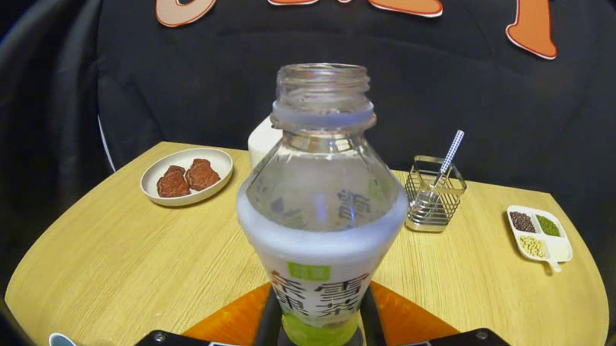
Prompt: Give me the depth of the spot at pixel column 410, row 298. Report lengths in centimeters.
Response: approx. 23.7 centimeters

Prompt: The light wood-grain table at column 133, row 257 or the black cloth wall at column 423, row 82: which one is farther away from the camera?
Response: the black cloth wall

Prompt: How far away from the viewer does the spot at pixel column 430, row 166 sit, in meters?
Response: approx. 0.416 meters

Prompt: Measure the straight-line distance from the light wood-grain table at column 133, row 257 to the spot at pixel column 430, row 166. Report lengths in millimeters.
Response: approx. 518 millimeters

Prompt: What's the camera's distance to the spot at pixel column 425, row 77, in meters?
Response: approx. 0.425 meters

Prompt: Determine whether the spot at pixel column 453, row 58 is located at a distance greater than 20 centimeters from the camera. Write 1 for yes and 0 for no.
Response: 1

